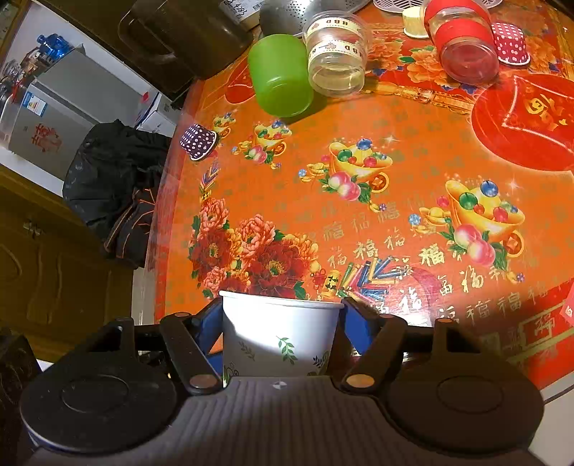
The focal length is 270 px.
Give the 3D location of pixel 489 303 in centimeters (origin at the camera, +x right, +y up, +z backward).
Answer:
(12.4, -3.8, -12.1)

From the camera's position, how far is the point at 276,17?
360 mm

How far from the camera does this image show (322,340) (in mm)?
112

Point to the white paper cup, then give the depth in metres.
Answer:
(279,333), 0.106 metres

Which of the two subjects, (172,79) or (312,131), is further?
(172,79)

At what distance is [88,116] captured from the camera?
997 mm

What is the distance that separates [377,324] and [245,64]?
496 mm

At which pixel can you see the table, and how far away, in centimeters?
(413, 143), 18.6 centimeters

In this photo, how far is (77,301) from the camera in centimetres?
132.5

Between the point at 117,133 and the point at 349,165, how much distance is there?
1087mm

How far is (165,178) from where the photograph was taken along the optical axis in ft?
1.30

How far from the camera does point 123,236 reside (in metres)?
0.94

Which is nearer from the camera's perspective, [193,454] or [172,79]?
[193,454]

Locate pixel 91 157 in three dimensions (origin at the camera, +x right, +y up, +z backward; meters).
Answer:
(-0.833, 0.352, -0.904)

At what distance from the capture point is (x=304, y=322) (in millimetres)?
107

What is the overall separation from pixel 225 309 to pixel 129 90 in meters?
1.90

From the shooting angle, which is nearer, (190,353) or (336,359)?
(190,353)

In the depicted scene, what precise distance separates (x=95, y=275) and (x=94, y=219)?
805 millimetres

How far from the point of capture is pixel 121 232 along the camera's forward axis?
0.95 metres
